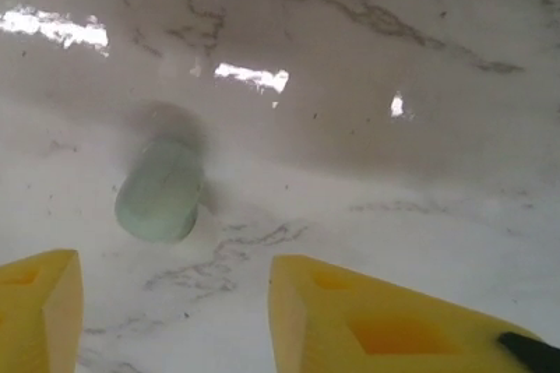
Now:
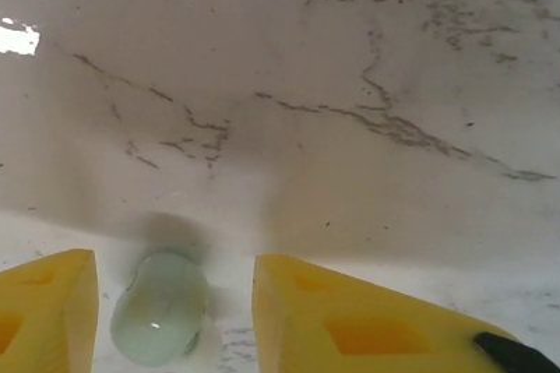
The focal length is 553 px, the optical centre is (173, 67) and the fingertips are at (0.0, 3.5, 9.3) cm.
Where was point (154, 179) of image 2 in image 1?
[158, 68]
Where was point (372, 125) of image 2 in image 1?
[353, 13]
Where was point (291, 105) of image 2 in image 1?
out of view
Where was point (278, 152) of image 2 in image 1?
[269, 42]
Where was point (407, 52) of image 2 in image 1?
out of view
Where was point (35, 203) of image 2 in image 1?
[53, 91]
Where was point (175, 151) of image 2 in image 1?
[177, 40]
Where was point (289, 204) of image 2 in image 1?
[280, 95]
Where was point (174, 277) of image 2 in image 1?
[173, 158]
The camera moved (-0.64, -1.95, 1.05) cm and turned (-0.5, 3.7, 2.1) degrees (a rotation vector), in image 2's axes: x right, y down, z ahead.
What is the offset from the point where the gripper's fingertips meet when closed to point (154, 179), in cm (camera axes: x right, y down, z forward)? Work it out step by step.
In image 1: (158, 68)
Lens distortion: small
With the camera's turn undone = (158, 68) rotated by (0.5, -3.7, -2.1) degrees = (122, 64)
Parallax in y = 64 − 179 = -115 px
Pixels from centre = 64 − 67 = -3 px
Depth = (focal length × move down − pixels from centre × move ahead) / parallax = (553 × (-1.95) − (-3) × 1.05) / (-115) = (-1078.35 − (-3.15)) / (-115) = -1075.2 / (-115) = 9.3 cm
Right of the camera = (x − centre x) × depth / focal length = (154 − 173) × 9.3 / 553 = -0.3 cm
Down from the camera = (y − centre y) × depth / focal length = (179 − 67) × 9.3 / 553 = 1.9 cm
From the fingertips = (right, down, depth) − fingertips = (-0.3, 1.9, 9.3) − (0.0, 3.5, 9.3) = (-0.3, -1.6, 0.0) cm
Is that point where the fingertips would close? maybe
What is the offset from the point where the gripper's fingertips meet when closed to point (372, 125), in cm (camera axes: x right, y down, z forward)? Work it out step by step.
In image 1: (353, 13)
Lens distortion: small
With the camera's turn undone = (353, 13) rotated by (0.5, -3.7, -2.1) degrees = (312, 3)
Parallax in y = 3 − 125 = -122 px
Pixels from centre = 3 − 67 = -64 px
Depth = (focal length × move down − pixels from centre × move ahead) / parallax = (553 × (-1.95) − (-64) × 1.05) / (-122) = (-1078.35 − (-67.2)) / (-122) = -1011.15 / (-122) = 8.3 cm
Right of the camera = (x − centre x) × depth / focal length = (372 − 173) × 8.3 / 553 = 3.0 cm
Down from the camera = (y − centre y) × depth / focal length = (125 − 67) × 8.3 / 553 = 0.9 cm
From the fingertips = (right, down, depth) − fingertips = (3.0, 0.9, 8.3) − (0.0, 3.5, 9.3) = (3.0, -2.6, -1.0) cm
Is that point where the fingertips would close? no
